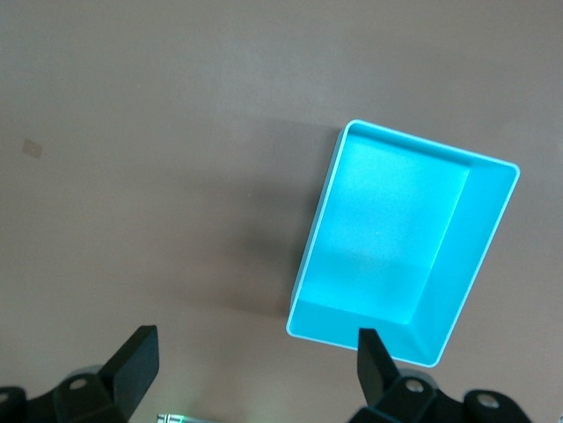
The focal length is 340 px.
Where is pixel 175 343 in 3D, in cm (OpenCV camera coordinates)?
(-19.8, 23.9, 62.1)

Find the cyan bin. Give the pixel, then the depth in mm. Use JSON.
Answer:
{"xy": [488, 236], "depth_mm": 463}

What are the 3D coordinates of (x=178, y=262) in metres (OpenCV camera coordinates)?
(-0.181, 0.084, 0.583)

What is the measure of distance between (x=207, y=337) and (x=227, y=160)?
323 mm

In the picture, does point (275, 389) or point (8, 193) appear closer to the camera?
point (8, 193)

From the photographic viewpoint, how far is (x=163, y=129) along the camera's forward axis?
530 mm

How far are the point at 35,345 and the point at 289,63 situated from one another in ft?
2.197

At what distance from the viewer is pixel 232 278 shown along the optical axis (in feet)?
1.936

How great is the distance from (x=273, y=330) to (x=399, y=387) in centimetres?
53.5

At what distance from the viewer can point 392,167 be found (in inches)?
21.34

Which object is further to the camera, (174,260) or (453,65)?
(174,260)

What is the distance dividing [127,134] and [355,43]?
374mm

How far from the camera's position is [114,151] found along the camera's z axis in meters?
0.538

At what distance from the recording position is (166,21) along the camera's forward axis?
1.617ft

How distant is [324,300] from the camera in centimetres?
59.6

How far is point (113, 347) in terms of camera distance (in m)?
0.623

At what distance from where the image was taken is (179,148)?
537 millimetres
